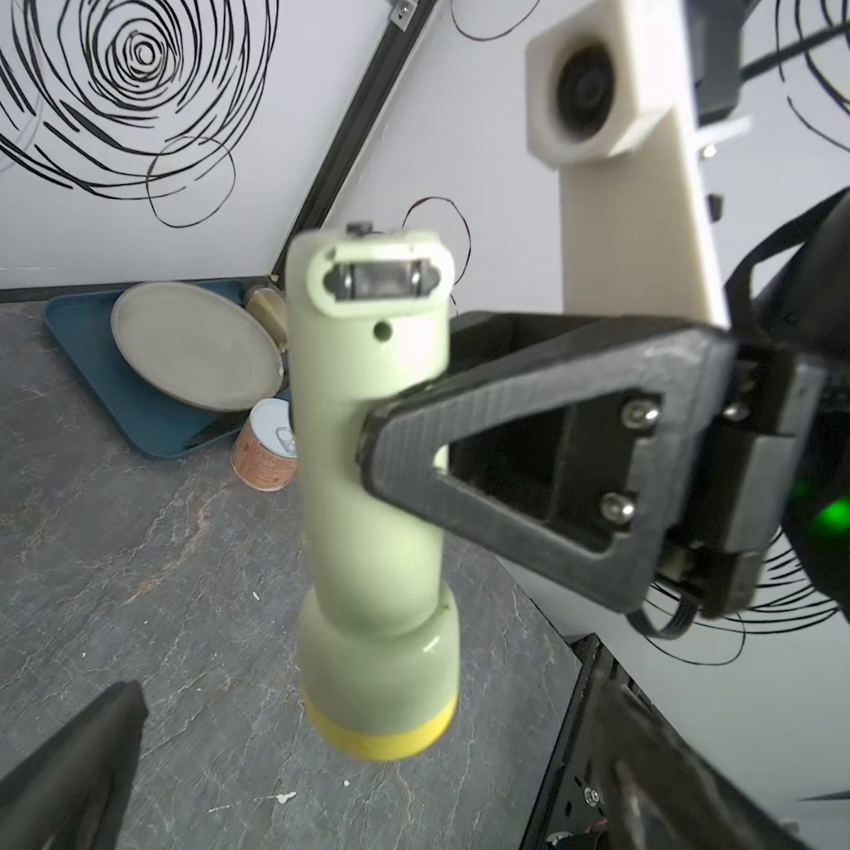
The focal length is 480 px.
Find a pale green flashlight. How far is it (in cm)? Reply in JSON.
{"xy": [367, 287], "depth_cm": 9.0}
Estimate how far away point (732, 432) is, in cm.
10.9
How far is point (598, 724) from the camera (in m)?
0.090
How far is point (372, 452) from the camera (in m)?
0.092
